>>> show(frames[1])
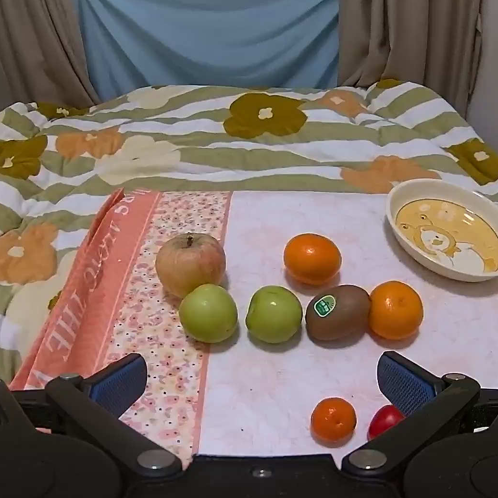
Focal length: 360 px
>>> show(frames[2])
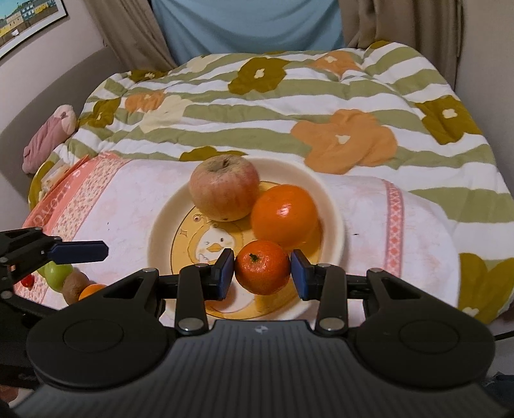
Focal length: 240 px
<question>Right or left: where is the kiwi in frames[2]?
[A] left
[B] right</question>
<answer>[A] left</answer>
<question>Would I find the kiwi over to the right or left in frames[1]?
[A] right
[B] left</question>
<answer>[A] right</answer>
